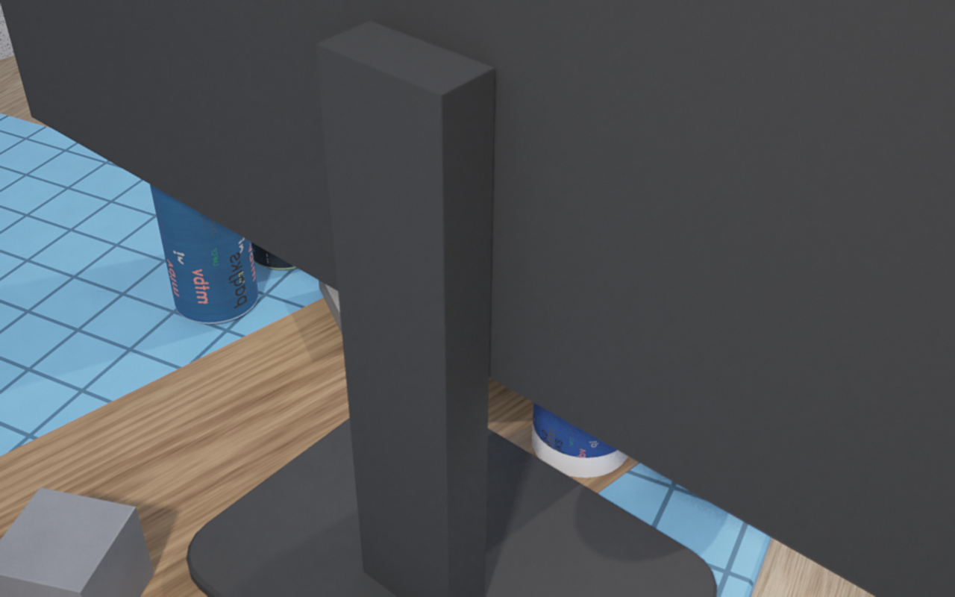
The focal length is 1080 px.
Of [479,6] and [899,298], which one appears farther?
[479,6]

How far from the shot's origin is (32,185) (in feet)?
2.656

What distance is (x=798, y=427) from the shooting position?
1.073ft

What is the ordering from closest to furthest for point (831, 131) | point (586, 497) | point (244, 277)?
1. point (831, 131)
2. point (586, 497)
3. point (244, 277)

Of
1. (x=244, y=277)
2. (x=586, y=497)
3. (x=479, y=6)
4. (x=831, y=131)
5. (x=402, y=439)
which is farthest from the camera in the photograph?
(x=244, y=277)

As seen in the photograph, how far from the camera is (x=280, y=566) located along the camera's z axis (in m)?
0.518

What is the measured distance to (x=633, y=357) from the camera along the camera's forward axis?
14.19 inches

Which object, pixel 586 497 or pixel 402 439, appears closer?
pixel 402 439

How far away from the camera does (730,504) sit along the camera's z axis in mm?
363

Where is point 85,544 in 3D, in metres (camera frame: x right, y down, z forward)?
(-0.174, 0.109, 0.478)

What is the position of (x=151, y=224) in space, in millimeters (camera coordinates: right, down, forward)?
(-233, -53, 769)

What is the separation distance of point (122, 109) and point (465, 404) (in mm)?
233

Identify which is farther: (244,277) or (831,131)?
(244,277)

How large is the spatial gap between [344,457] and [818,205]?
349mm

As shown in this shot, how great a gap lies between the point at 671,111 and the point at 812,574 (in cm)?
131.0

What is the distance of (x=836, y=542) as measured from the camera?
0.339m

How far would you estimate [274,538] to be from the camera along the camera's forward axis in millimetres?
531

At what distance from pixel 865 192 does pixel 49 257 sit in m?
0.605

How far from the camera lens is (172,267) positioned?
656 mm

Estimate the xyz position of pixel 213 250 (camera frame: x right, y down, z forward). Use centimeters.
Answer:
(-15.7, -2.9, 64.3)

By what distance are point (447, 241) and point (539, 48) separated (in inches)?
2.80

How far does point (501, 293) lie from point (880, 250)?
0.147 meters

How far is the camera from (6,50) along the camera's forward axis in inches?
107.28
